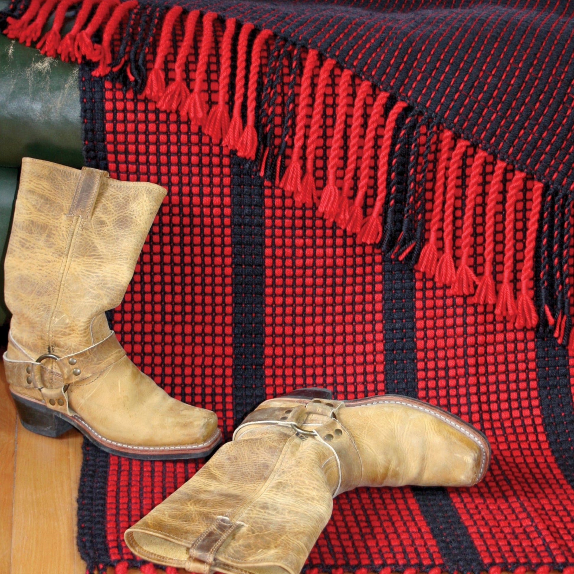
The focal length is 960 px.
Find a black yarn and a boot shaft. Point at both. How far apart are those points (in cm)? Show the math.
Black yarn: at (410, 198), depth: about 128.7 cm
Boot shaft: at (72, 252), depth: about 119.5 cm
Difference across the image: about 44.2 cm
Depth difference = 128.7 - 119.5 = 9.2 cm
Straight-line distance = sqrt(difference across the image^2 + depth difference^2) = sqrt(44.2^2 + 9.2^2) = 45.1 cm
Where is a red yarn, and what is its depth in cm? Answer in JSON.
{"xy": [299, 138], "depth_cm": 127.7}
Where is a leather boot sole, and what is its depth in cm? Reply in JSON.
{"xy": [63, 423], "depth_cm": 126.3}
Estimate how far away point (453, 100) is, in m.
1.26
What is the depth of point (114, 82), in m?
1.27
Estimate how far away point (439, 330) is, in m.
1.35
